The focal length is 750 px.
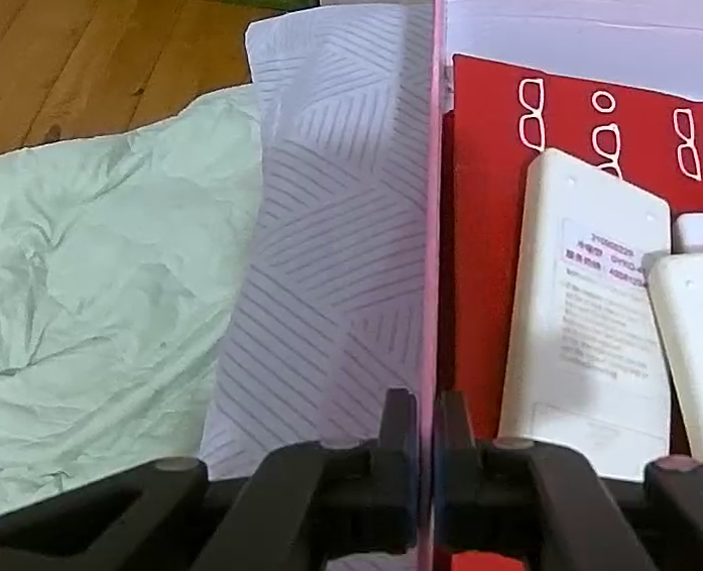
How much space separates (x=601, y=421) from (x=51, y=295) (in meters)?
0.59

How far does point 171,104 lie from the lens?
0.83 meters

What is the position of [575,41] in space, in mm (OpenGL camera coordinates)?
(91, 100, -290)

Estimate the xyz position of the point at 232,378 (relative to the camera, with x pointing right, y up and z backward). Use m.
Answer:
(-0.043, -0.034, -0.269)

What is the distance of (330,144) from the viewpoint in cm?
31.5

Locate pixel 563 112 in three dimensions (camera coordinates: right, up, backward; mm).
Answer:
(82, 67, -280)

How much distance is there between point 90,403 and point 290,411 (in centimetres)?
42.2

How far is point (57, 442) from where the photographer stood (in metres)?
0.60

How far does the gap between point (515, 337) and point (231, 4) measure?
31.41 inches

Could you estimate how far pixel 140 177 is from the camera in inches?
29.21

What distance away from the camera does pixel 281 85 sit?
369mm

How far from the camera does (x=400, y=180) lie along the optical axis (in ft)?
0.97

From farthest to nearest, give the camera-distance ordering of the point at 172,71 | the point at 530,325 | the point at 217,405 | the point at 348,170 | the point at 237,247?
the point at 172,71, the point at 237,247, the point at 348,170, the point at 217,405, the point at 530,325

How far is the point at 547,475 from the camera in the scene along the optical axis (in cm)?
9.0

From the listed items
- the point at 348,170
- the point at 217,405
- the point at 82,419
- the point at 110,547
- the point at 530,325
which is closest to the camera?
the point at 110,547

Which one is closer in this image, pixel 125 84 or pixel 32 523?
pixel 32 523

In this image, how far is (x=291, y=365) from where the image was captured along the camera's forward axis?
26.4 cm

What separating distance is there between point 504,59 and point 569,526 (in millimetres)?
259

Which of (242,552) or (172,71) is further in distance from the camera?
(172,71)

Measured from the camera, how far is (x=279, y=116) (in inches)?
13.89

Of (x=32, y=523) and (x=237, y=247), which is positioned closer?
(x=32, y=523)

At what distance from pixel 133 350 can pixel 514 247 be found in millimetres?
474

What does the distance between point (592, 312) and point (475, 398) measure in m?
0.04
